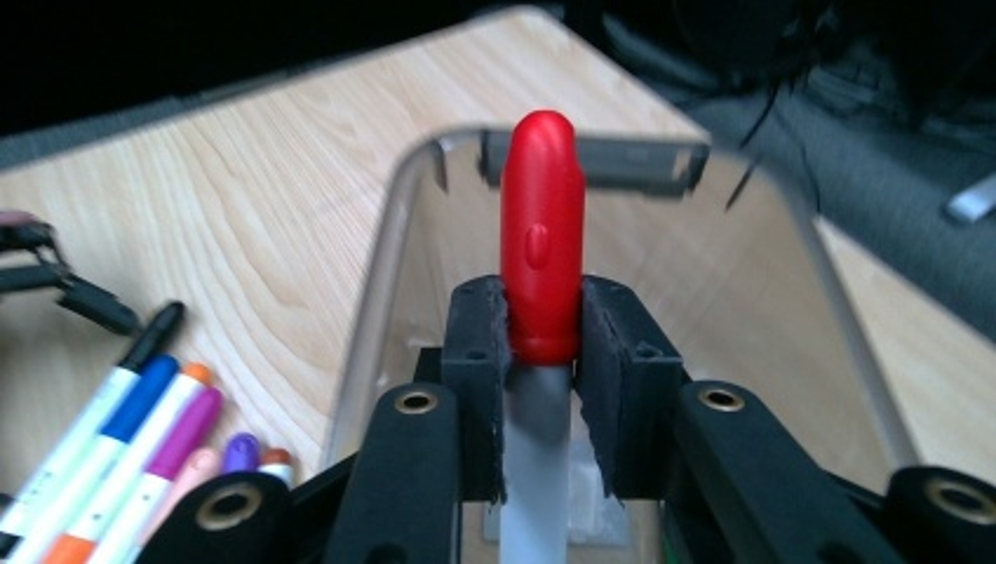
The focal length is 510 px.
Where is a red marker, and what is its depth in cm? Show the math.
Position in the image: (543, 177)
Opposite edges: (501, 237), (581, 237)
Size in the image = 581 - 501 = 80 px
Actual size: about 1.6 cm
Depth = focal length * actual size / size in the image = 510 * 1.6 / 80 = 10.2 cm
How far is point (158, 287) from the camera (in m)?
0.316
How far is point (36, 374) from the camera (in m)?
0.281
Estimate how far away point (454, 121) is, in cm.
41.9
